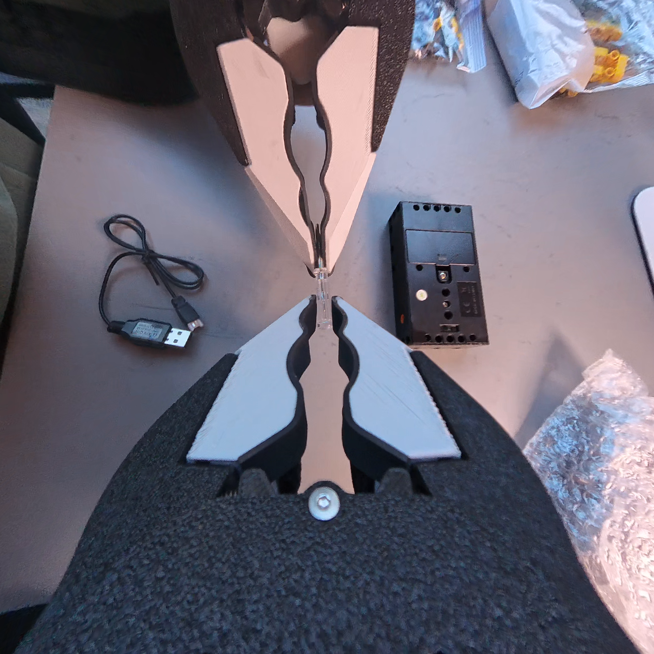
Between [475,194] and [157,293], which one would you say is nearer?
[157,293]

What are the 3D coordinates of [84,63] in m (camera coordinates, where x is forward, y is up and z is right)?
(0.194, 0.186, -0.172)

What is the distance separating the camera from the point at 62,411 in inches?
6.58

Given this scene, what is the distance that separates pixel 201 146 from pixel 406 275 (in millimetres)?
185

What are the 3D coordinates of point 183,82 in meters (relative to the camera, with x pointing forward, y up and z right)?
(0.208, 0.185, -0.109)

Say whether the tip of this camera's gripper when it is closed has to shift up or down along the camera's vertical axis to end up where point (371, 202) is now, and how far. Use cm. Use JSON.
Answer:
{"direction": "up", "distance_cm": 8.6}

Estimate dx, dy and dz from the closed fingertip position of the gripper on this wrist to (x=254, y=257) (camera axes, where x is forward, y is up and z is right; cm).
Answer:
(4.9, 3.7, -5.3)

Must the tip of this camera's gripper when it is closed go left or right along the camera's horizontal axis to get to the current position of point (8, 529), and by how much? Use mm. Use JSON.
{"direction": "left", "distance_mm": 177}

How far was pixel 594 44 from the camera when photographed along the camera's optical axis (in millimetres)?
252

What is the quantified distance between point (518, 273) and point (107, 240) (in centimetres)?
31.2

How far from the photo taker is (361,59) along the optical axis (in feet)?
0.361

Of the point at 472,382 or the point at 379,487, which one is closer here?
the point at 379,487

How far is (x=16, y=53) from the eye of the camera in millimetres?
192

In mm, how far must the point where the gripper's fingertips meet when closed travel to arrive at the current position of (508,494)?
114

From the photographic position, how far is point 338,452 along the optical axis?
0.183 m

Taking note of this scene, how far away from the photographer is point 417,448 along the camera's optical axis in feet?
0.215

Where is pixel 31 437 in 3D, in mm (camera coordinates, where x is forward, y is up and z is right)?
(162, -65, -175)

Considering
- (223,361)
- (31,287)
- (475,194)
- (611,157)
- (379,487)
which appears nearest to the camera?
(379,487)

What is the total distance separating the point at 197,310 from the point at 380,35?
17.1 centimetres

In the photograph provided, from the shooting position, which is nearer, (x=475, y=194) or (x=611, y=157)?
(x=475, y=194)

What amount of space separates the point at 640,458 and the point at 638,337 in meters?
0.118

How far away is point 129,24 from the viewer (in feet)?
0.654

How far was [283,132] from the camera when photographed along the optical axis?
0.401 ft

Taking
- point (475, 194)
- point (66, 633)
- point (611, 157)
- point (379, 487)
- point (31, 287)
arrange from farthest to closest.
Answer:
point (611, 157)
point (475, 194)
point (31, 287)
point (379, 487)
point (66, 633)

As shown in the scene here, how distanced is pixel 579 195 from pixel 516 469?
30.4cm

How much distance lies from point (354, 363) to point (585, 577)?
0.216 ft

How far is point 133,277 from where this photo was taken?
18.8 centimetres
